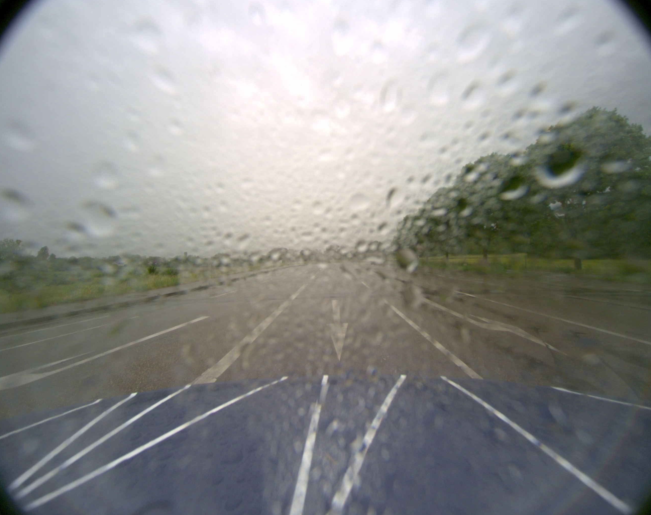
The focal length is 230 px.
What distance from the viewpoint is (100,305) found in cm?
971

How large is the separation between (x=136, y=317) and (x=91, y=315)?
2.66 m

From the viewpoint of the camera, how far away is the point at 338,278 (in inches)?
696

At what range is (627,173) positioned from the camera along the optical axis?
42.6ft

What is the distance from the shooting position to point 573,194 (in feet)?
53.4

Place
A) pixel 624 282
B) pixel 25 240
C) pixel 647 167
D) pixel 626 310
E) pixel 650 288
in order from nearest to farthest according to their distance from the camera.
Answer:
pixel 626 310 → pixel 650 288 → pixel 624 282 → pixel 647 167 → pixel 25 240

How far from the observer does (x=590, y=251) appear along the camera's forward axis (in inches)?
1669

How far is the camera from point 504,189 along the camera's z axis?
17877 millimetres

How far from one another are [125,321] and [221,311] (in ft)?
9.41

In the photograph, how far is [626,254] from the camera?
3681cm

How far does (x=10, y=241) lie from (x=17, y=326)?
3695 cm

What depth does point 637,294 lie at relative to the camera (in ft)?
34.8

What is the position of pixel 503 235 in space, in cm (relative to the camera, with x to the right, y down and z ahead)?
(1971, -240, 2541)

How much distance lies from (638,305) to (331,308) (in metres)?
9.49

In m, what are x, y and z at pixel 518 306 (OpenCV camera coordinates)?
(5.87, 1.50, 6.93)

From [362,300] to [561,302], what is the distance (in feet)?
21.6

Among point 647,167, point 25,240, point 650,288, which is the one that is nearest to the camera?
point 650,288

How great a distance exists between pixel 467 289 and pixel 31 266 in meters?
49.0

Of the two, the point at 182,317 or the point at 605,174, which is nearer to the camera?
the point at 182,317

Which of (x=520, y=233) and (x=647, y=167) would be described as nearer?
(x=647, y=167)

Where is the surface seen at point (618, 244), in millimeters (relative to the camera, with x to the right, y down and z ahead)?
(49550, -2131, 38751)

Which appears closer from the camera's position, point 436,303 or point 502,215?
point 436,303

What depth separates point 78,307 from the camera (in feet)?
31.4
